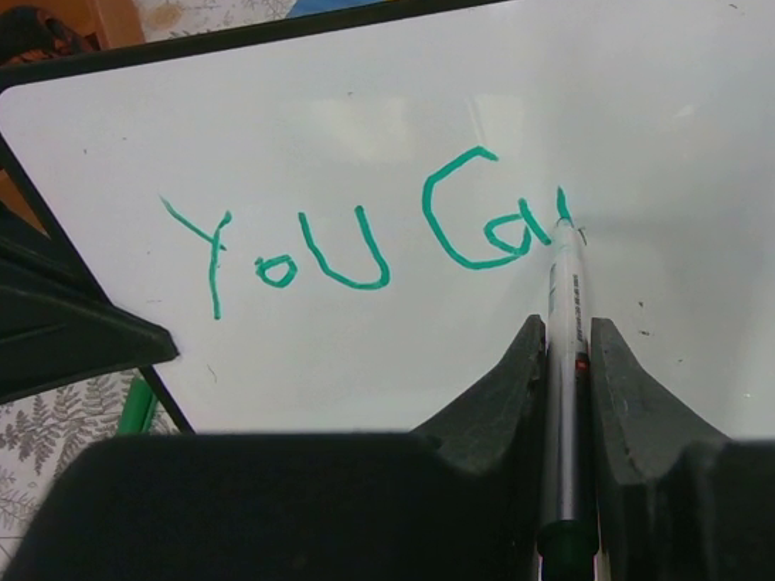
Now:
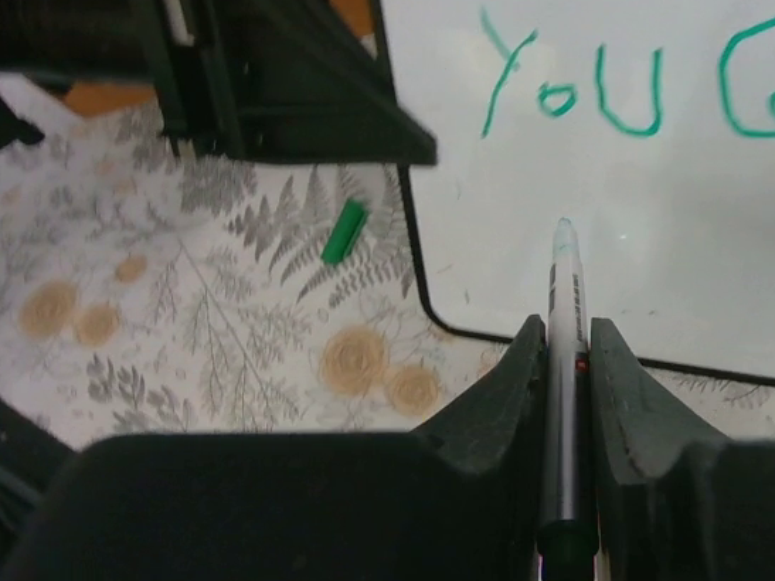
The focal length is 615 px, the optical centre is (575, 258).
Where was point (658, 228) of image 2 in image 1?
[428, 367]
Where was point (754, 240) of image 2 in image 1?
hidden
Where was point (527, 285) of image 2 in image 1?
hidden
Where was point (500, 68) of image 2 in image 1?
[207, 253]
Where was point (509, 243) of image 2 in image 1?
[285, 412]
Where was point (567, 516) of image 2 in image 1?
on the gripper
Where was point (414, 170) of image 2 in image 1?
[158, 367]
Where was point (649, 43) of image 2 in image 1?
[346, 202]
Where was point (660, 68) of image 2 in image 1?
[367, 223]
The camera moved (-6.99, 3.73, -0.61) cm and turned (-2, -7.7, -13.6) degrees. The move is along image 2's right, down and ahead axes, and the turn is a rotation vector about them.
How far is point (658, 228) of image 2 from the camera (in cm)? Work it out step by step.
In image 1: (428, 367)
Lens distortion: small
Corrected for the turn = (428, 367) rotated by (2, 7.7, 13.6) degrees = (495, 316)
Parallax in x = 495 - 658 = -163 px
Pixels from centre = 495 - 575 = -80 px
Depth = (focal length * move right - pixels from centre * move ahead) / parallax = (615 * (-6.99) - (-80) * (-0.61)) / (-163) = (-4298.85 - 48.8) / (-163) = -4347.65 / (-163) = 26.7 cm
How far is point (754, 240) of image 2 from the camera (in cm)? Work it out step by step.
In image 1: hidden, so can't triangulate
Depth ≈ 25.6 cm
